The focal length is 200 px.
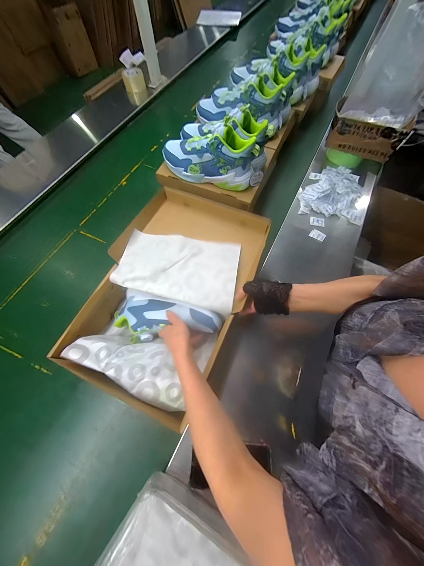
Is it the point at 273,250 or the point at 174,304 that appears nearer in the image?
the point at 174,304

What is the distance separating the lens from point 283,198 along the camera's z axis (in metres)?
0.810

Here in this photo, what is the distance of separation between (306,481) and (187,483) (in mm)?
316

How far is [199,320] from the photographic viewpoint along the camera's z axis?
452mm

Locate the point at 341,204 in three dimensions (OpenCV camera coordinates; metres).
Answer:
(0.445, -0.270, 0.687)

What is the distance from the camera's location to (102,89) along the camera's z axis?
3.817 ft

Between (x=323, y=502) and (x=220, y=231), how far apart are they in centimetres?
51.8

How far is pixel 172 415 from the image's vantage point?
0.405m

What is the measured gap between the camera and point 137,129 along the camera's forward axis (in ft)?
3.132

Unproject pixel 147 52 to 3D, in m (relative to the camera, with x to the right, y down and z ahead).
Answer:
(-0.312, -1.118, 0.968)

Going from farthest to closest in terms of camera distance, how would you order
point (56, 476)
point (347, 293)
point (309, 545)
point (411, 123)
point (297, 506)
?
point (411, 123) > point (56, 476) > point (347, 293) > point (297, 506) > point (309, 545)

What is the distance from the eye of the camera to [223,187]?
59.8cm

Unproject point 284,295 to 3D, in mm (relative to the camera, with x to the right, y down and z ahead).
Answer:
(142, 25, 392)

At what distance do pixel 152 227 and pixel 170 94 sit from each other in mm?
847

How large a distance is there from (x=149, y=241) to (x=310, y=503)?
52.3 cm

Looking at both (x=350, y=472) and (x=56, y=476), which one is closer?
(x=350, y=472)

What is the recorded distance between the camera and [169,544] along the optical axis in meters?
0.321

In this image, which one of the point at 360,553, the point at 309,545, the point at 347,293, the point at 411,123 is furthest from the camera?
the point at 411,123

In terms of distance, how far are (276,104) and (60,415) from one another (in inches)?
40.86

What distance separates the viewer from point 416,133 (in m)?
0.872

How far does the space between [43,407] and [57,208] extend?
657mm

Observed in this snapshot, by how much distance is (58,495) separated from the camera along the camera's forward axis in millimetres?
414
